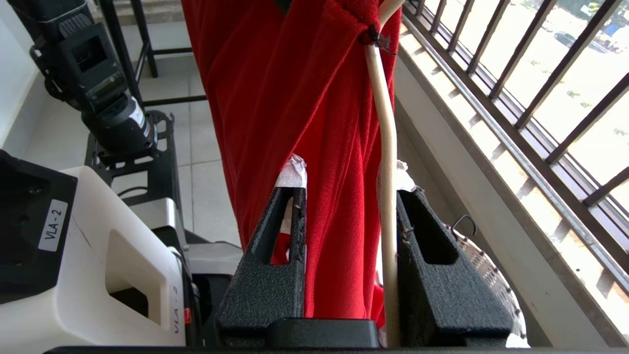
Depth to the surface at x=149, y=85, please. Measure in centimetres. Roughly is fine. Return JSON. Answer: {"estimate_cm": 149}
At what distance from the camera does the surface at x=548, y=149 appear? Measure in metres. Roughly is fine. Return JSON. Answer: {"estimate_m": 0.84}
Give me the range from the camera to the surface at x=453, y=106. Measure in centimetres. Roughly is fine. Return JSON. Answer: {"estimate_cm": 103}
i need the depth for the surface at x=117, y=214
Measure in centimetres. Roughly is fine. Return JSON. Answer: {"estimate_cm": 31}
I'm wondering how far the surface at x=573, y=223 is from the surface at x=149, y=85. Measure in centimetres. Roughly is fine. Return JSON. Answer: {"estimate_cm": 167}
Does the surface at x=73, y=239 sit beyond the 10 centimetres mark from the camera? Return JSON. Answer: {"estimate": true}
